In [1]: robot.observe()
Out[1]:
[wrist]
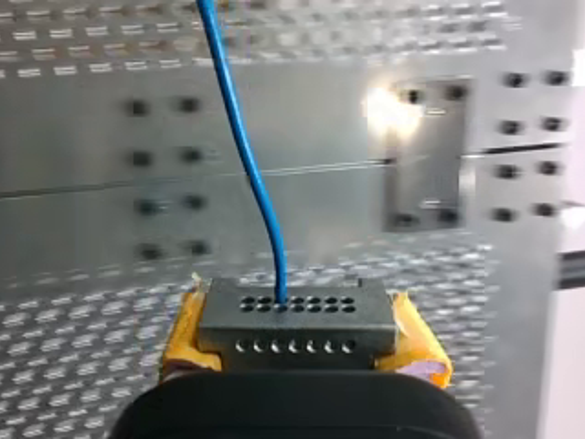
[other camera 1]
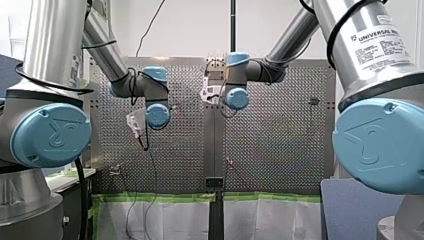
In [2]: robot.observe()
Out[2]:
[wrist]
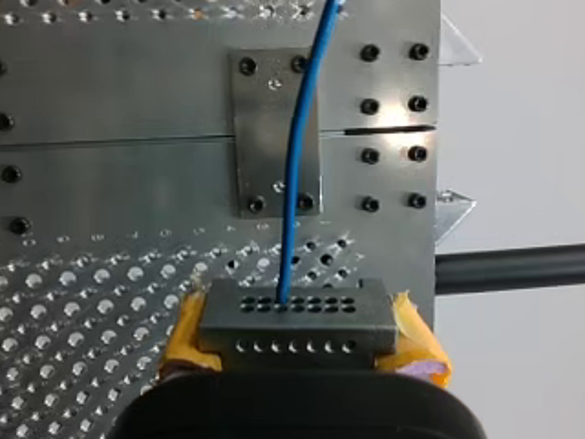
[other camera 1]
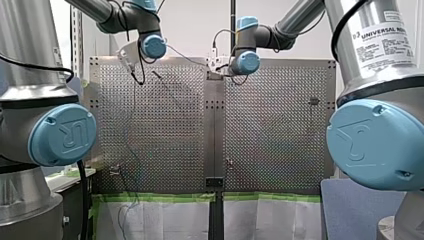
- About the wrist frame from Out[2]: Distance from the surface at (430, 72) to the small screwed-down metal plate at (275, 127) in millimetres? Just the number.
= 100
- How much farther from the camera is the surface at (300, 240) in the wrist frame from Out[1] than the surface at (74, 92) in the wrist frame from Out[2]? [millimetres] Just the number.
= 53
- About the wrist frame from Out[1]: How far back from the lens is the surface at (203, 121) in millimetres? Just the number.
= 342
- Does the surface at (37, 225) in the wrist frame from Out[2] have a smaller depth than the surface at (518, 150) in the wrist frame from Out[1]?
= yes
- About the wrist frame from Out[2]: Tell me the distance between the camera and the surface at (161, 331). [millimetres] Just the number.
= 349
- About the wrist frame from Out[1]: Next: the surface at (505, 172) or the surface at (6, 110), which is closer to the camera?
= surface at (6, 110)
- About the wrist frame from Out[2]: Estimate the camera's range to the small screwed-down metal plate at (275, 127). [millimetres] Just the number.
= 328
